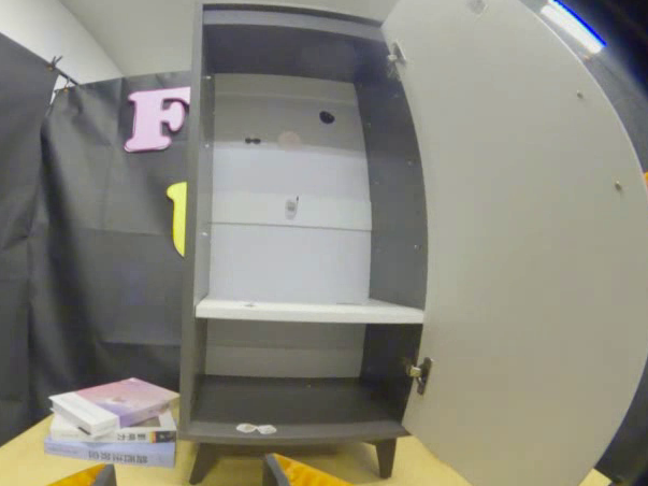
Input: The spot at pixel (215, 188) is how far from the cabinet located at (296, 248)? I need it in cm.
Output: 24 centimetres
Input: Which has the larger distance to the camera, the spot at pixel (372, 138) or the spot at pixel (354, 452)?
Output: the spot at pixel (372, 138)
Input: Measure the straight-line distance from the spot at pixel (372, 138) to the spot at pixel (354, 452). I need it in cm.
Output: 77 centimetres
Input: the depth at the cabinet located at (296, 248)? I need it in cm.
Output: 77 centimetres
Input: What's the distance to the spot at pixel (97, 127) from the camera position? I need it in cm.
Output: 105 centimetres
Input: Has the spot at pixel (215, 188) got more than 30 centimetres of space between it and the camera?
Output: yep
